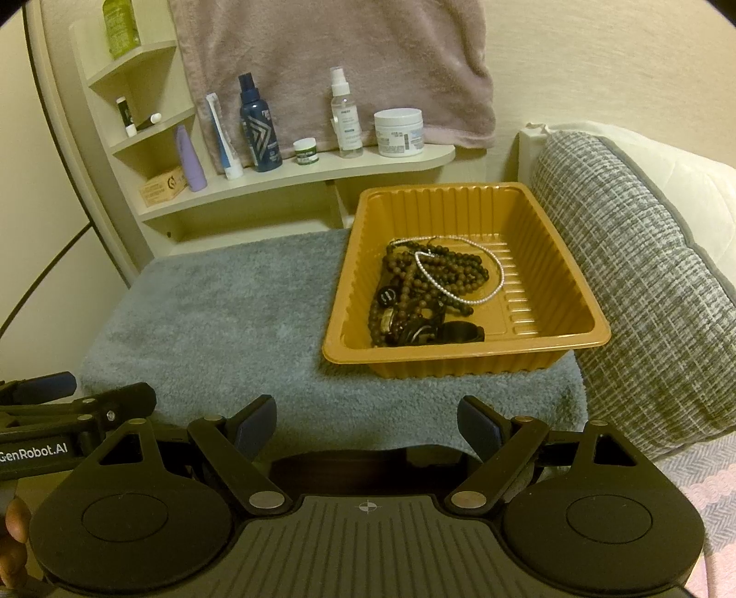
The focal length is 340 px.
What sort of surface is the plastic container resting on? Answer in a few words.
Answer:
A soft, blue-grey cloth
Relative to the camera, is the pink towel @ (330, 61) nearer than the surface at (273, 155)? (yes/no)
Answer:
yes
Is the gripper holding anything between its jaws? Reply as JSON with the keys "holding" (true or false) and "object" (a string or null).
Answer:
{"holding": false, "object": null}
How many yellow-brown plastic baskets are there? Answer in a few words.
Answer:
Just one
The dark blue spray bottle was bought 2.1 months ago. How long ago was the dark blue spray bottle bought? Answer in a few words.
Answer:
2.1 months ago
How far from the pink towel @ (330, 61) is the grey checked cushion @ (644, 285), in centimeters? Leave out the unit.
Answer:
43.0
